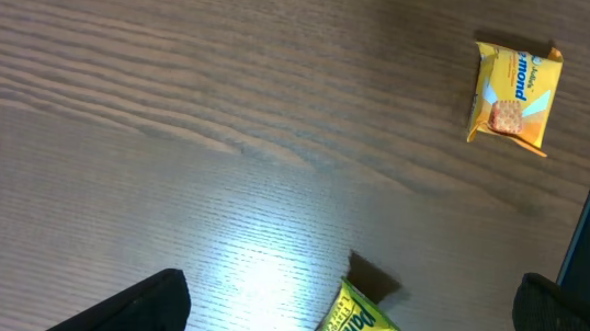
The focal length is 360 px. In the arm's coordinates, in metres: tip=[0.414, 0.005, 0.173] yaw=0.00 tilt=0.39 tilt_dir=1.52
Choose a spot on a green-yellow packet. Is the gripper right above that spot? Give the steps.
Green-yellow packet: pixel (354, 327)
Spot straight below the gripper: (342, 193)
Offset right in the image ≈ 0.009 m
Offset up in the image ≈ -0.090 m
Image right, in the arm's axes = (cos(yaw), sin(yaw)) = (cos(0.00), sin(0.00)) = (1.000, 0.000)
Image up, in the arm's axes = (-sin(yaw), cos(yaw)) = (0.000, 1.000)
Move = offset right · image right + offset up · image up = 0.009 · (1.000, 0.000) + (-0.090) · (0.000, 1.000) = (0.009, -0.090) m
Target = tip + move = (0.414, 0.005) + (0.009, -0.090) = (0.423, -0.085) m
Length of the move = √(0.009² + (-0.090)²) = 0.090 m
Lined up (within 0.02 m)? 0.090 ≥ 0.02, so no
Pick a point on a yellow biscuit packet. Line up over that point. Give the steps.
Yellow biscuit packet: pixel (518, 76)
Spot straight below the gripper: (342, 193)
Offset right in the image ≈ 0.118 m
Offset up in the image ≈ 0.086 m
Image right, in the arm's axes = (cos(yaw), sin(yaw)) = (cos(0.00), sin(0.00)) = (1.000, 0.000)
Image up, in the arm's axes = (-sin(yaw), cos(yaw)) = (0.000, 1.000)
Move = offset right · image right + offset up · image up = 0.118 · (1.000, 0.000) + 0.086 · (0.000, 1.000) = (0.118, 0.086) m
Target = tip + move = (0.414, 0.005) + (0.118, 0.086) = (0.532, 0.091) m
Length of the move = √(0.118² + 0.086²) = 0.146 m
Lined up before moving (within 0.02 m)? 0.146 ≥ 0.02, so no
